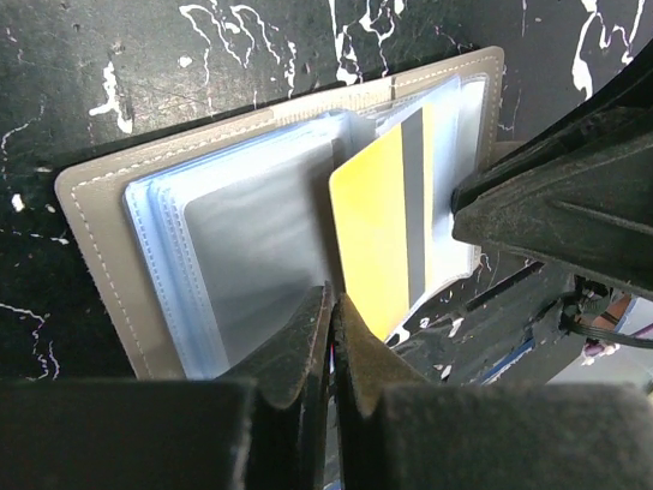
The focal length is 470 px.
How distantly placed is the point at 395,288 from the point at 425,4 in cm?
10.0

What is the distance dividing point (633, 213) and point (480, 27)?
85 mm

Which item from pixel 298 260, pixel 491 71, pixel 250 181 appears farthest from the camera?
pixel 491 71

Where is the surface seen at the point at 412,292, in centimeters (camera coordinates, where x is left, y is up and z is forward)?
(-3.5, -1.9, 19.1)

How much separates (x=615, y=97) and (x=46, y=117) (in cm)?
17.3

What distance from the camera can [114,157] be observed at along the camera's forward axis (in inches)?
4.46

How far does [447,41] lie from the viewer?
16.4 cm

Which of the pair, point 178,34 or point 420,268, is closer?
point 178,34

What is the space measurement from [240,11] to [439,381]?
8.53 inches

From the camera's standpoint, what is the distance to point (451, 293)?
0.234 metres

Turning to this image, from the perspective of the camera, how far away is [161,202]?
0.385ft

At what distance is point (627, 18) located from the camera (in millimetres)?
231

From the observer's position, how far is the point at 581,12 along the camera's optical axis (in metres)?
0.206

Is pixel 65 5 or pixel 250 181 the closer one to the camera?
pixel 65 5

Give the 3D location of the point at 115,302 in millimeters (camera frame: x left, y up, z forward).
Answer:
(57, -16, 129)

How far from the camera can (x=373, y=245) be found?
15.9cm

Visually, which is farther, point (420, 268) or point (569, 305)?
point (569, 305)

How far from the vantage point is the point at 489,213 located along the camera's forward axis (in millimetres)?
170

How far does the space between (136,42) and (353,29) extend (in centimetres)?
6.4

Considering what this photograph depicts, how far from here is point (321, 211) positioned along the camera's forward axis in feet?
0.485

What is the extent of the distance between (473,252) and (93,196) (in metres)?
0.161

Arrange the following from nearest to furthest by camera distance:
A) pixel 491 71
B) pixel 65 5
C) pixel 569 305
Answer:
pixel 65 5, pixel 491 71, pixel 569 305

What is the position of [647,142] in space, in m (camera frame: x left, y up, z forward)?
(-0.095, 0.030, 0.136)
